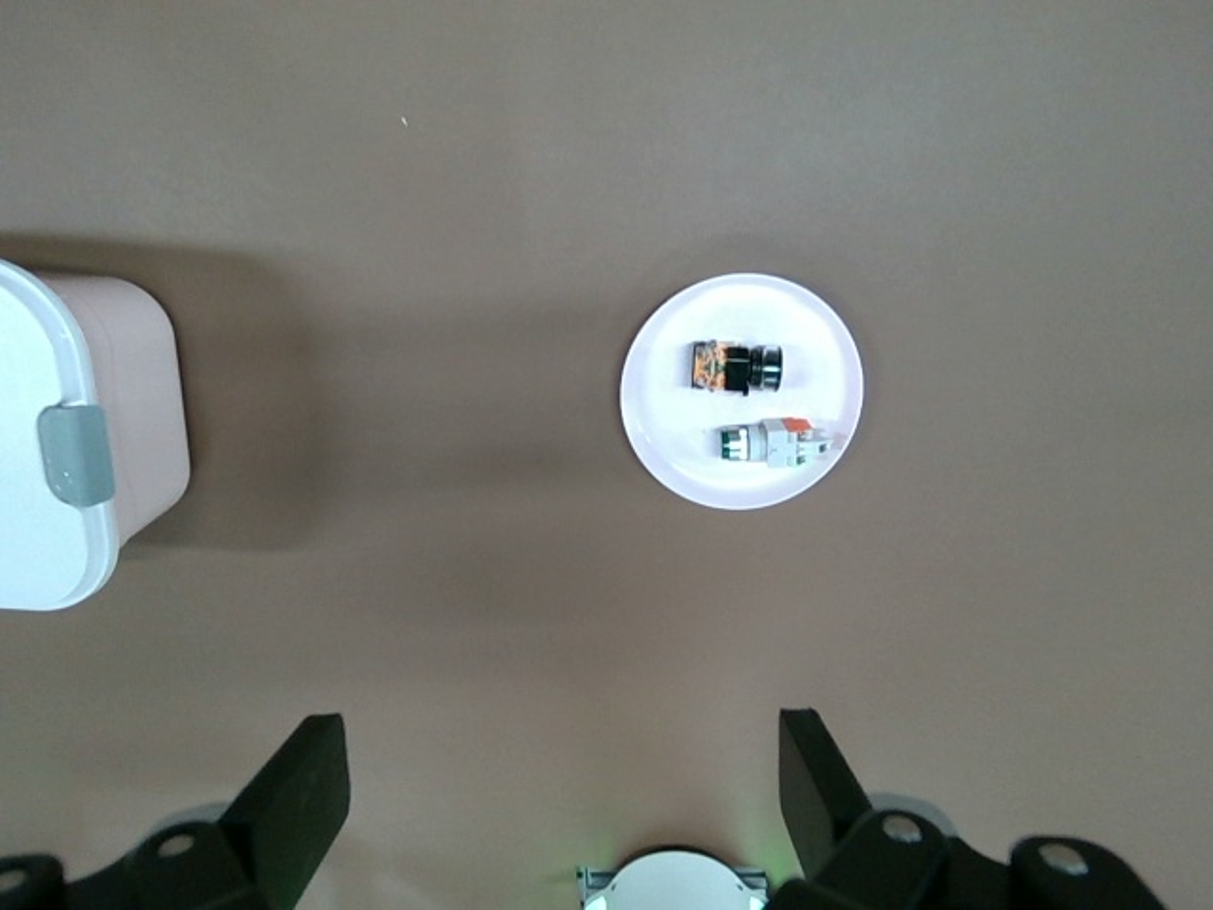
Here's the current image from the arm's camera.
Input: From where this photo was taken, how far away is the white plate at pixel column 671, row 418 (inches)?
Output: About 23in from the camera.
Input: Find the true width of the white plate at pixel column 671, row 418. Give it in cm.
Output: Approximately 18cm.
